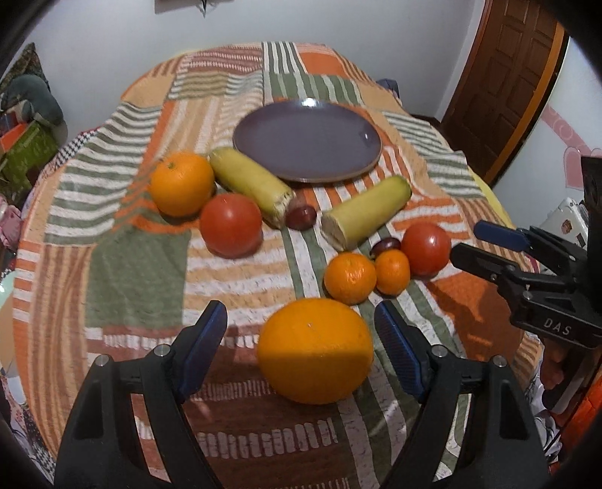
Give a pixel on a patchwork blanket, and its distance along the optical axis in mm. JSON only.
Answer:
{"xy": [139, 278], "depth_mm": 148}

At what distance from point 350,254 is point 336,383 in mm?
89

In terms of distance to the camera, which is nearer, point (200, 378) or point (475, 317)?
point (200, 378)

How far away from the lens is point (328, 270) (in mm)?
156

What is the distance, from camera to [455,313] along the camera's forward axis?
14.9 centimetres

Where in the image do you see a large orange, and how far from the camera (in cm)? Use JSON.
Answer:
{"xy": [315, 350], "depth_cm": 9.7}

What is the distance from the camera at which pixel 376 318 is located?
105 millimetres

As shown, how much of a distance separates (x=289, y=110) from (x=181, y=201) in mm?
227

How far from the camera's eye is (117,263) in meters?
0.149

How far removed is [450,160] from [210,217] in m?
0.363

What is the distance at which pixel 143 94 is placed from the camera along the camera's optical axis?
1.005 feet

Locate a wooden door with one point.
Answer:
[504, 87]

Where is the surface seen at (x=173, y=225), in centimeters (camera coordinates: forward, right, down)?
(19.9, -12.5, -1.7)

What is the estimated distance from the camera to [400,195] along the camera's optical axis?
0.208 meters

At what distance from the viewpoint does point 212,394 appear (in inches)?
4.27

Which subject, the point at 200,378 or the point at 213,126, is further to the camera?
the point at 213,126

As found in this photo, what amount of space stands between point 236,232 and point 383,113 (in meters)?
0.382

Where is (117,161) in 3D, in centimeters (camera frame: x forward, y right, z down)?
(23.1, -25.7, -11.3)

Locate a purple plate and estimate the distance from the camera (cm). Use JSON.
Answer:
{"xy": [307, 141], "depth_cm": 28.2}

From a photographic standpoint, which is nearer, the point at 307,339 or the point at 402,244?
the point at 307,339

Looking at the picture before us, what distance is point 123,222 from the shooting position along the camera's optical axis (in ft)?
0.584
